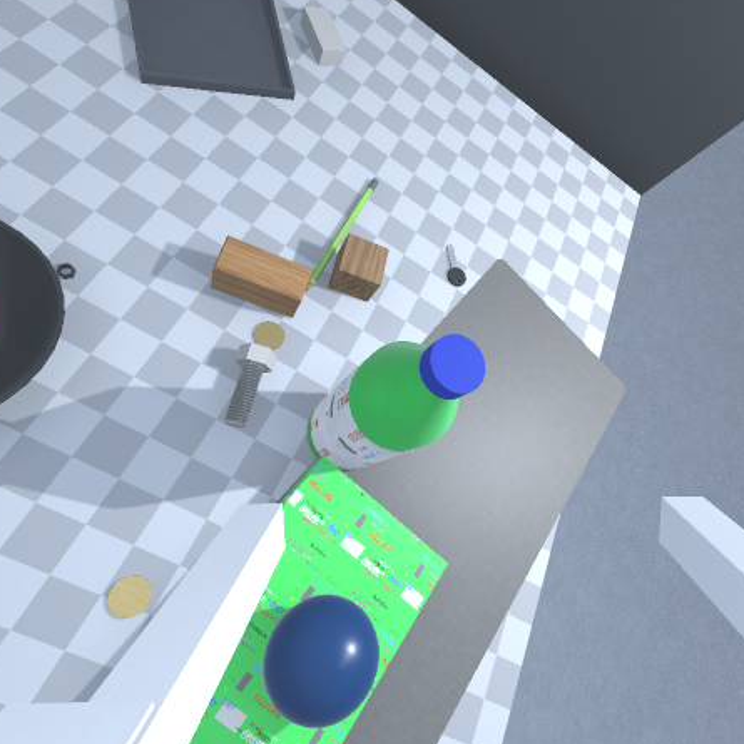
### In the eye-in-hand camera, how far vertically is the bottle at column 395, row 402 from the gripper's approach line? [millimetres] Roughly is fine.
3 mm up

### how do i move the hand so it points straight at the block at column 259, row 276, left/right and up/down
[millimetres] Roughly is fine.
135 mm left and 67 mm up

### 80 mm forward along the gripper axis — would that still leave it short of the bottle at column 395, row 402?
Yes

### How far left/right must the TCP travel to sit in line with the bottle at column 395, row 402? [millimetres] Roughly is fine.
28 mm left

